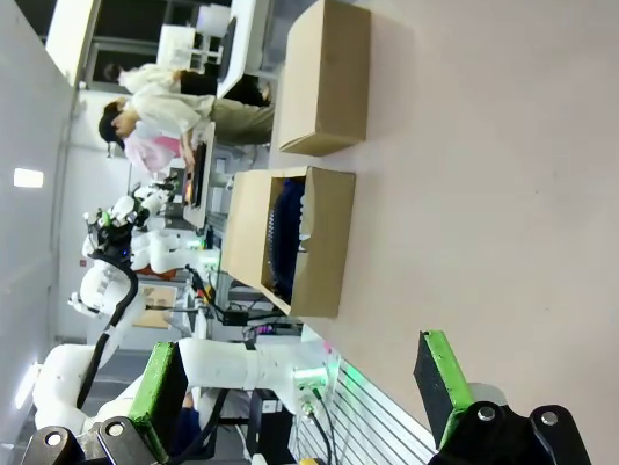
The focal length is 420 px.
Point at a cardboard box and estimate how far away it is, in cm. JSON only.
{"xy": [328, 189], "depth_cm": 65.8}
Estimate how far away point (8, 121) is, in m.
3.033
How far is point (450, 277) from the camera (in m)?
0.439
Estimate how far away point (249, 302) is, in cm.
282.2
